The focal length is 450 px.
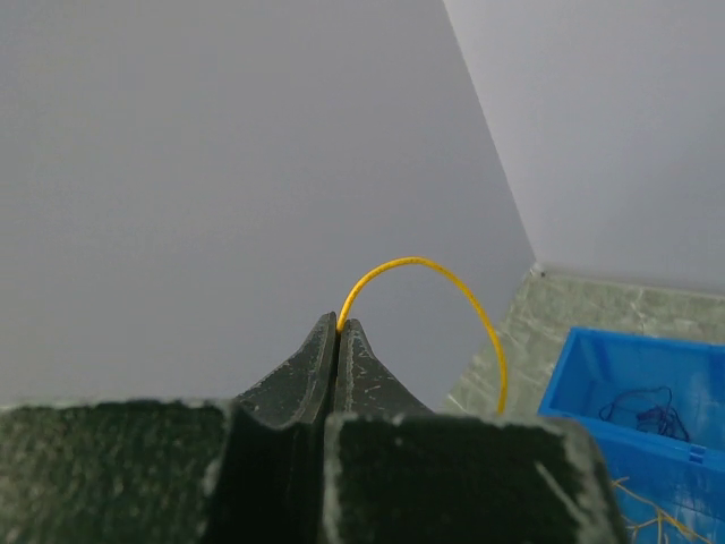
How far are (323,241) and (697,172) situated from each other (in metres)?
0.546

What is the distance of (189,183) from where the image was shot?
47.4cm

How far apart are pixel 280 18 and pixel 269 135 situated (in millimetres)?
134

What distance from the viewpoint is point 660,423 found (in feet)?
1.966

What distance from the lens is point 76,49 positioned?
1.282ft

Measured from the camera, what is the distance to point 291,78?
53.4 cm

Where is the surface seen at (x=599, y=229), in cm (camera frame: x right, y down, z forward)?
(43.3, -8.2, 79.9)

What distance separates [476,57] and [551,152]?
0.203 metres

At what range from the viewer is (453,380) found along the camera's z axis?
81.8cm

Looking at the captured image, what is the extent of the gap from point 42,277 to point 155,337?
12.2 centimetres

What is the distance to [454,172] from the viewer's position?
75.4cm

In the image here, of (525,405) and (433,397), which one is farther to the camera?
(433,397)

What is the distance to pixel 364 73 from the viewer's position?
0.603m

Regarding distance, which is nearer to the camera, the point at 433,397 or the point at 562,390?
the point at 562,390

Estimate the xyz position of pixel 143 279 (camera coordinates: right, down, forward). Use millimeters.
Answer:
(-227, 5, 460)

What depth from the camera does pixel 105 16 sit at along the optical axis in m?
0.401

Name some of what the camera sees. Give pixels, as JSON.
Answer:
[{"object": "thin yellow cable", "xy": [418, 261]}]

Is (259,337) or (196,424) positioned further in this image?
(259,337)
